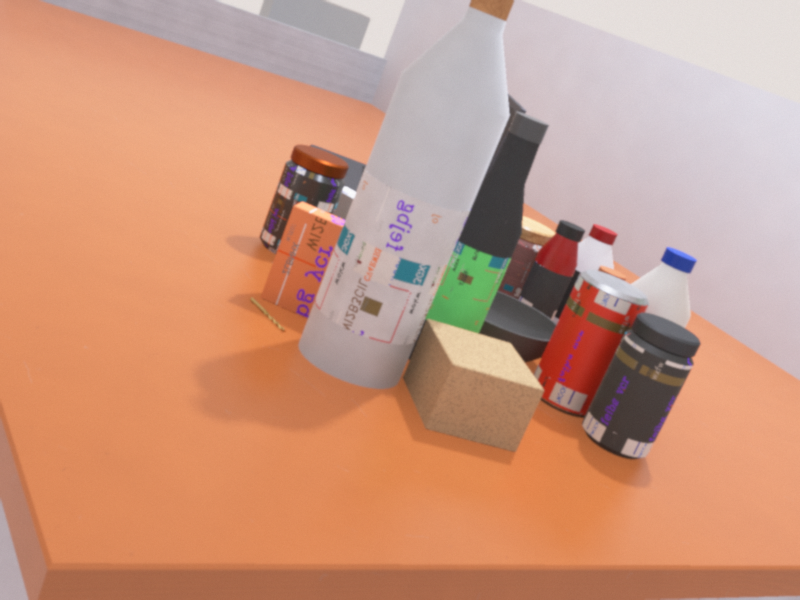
> What's the depth to the spot at pixel (715, 361)? A rough figure will do.
133 cm.
> Is the jar at (305, 184) in excess of 200 cm from the lens?
No.
> Could you estimate how far the spot at pixel (297, 285) is from the camera? A rough figure will do.
89 cm.
> I need to know which is nearer the camera, the bottle at (553, 269) or the spot at pixel (303, 355).
The spot at pixel (303, 355).
> Could you check if the spot at pixel (484, 362) is closer to the camera than 44 cm?
No.
> Give the depth of the spot at pixel (252, 63) relative to the camera. A rough figure will do.
227 cm.
> For this photo, is the spot at pixel (696, 278) or the spot at pixel (401, 54) closer to the camera?
The spot at pixel (696, 278).
